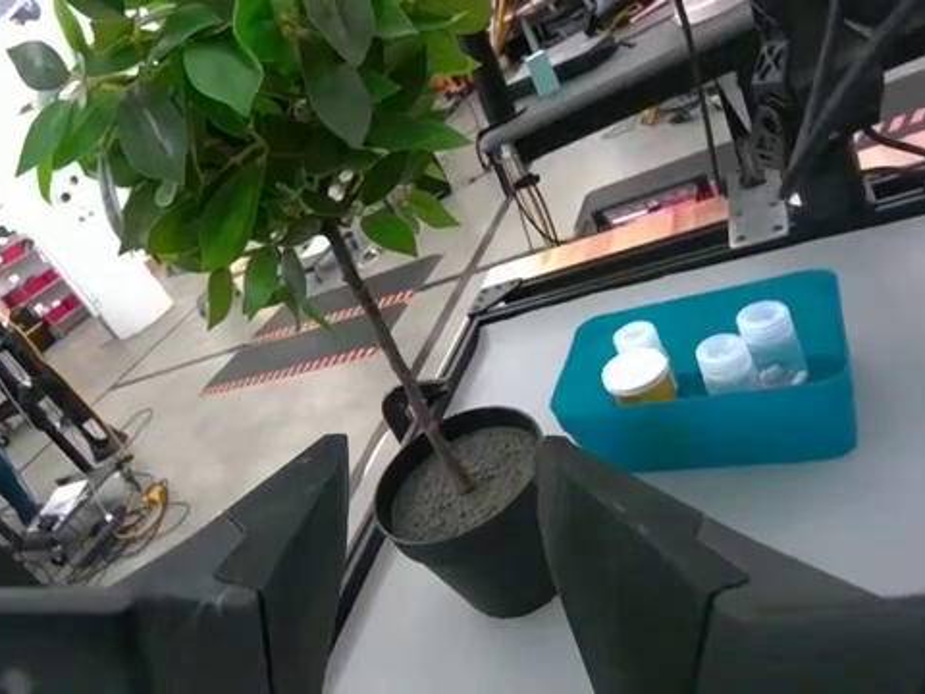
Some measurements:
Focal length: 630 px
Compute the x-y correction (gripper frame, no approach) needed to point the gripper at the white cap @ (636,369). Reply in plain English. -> Move 164 mm right and 104 mm down.
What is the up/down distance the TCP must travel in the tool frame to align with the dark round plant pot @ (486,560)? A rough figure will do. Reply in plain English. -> 184 mm down relative to the gripper axis.
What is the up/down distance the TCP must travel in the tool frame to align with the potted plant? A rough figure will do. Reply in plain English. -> 61 mm up relative to the gripper axis.
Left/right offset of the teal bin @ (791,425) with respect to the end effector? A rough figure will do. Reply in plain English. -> That's 233 mm right.
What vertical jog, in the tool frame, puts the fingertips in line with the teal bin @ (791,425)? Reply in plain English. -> Move 113 mm down.
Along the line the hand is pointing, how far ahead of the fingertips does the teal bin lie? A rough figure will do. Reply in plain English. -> Still 241 mm.
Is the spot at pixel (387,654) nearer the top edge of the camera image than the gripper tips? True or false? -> False.
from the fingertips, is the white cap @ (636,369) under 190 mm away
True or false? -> false
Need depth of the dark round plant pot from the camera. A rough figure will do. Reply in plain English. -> I'd say 366 mm.
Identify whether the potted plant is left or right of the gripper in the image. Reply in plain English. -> Left, I think.
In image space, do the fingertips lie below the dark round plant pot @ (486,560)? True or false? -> False.
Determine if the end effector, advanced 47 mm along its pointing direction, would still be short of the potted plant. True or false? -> true
